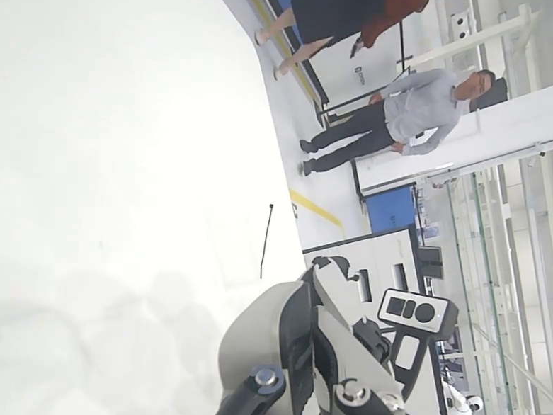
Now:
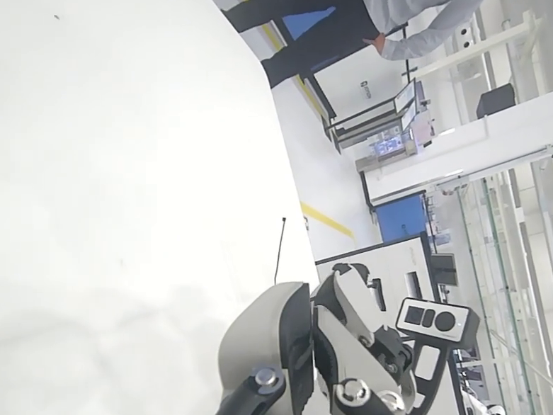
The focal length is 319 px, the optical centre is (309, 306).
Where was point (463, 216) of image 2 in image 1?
[451, 210]
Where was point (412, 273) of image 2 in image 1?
[399, 265]
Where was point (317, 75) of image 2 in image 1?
[312, 59]
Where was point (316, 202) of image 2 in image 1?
[306, 189]
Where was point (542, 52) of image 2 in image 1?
[536, 47]
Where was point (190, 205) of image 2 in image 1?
[175, 189]
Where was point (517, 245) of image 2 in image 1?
[502, 241]
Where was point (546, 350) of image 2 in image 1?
[524, 344]
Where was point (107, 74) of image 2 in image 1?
[90, 49]
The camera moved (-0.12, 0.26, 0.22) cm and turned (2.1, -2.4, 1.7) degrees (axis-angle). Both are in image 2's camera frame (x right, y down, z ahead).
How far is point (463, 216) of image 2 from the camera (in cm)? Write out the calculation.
Same point in image 1: (451, 210)
Lens distortion: small
Corrected for the turn = (451, 210) rotated by (-2.1, 2.4, -1.7) degrees = (463, 216)
Disparity in x = 463 - 463 = 0 px, too small to triangulate
Depth by eye ~ 456.6 cm
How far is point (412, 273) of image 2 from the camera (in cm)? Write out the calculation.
Same point in image 1: (399, 265)
Lens distortion: small
Corrected for the turn = (399, 265) rotated by (-2.1, 2.4, -1.7) degrees = (412, 274)
Disparity in y = 274 - 273 = 1 px, too small to triangulate
Depth by eye ~ 105.5 cm
